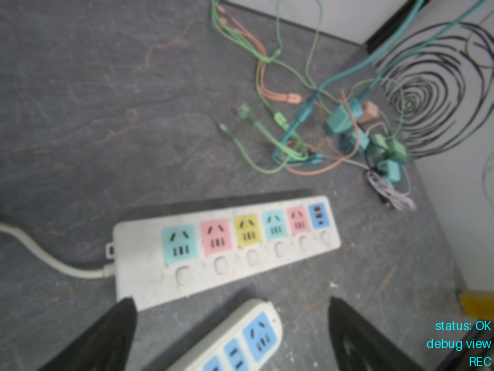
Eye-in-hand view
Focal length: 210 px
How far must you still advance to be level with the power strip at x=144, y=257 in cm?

roughly 9.2 centimetres

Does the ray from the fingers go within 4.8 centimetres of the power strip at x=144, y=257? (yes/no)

no

